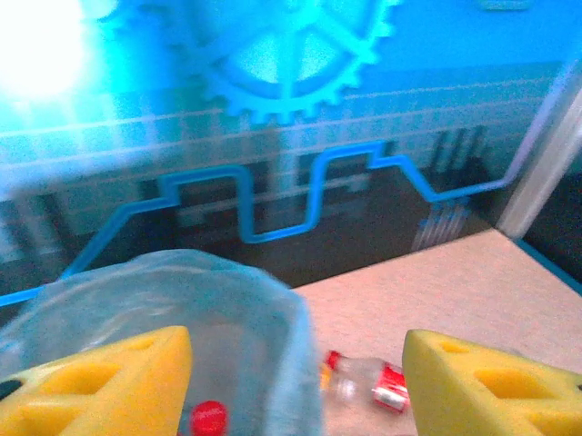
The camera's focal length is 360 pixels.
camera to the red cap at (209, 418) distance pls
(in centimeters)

approximately 28.4 cm

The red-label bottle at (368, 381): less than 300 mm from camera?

no

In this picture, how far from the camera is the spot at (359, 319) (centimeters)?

approximately 64.4 cm

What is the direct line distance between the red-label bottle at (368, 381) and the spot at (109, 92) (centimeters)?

approximately 49.7 cm

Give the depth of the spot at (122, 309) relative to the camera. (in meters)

approximately 0.341 m

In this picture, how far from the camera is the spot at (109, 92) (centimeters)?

approximately 36.4 cm

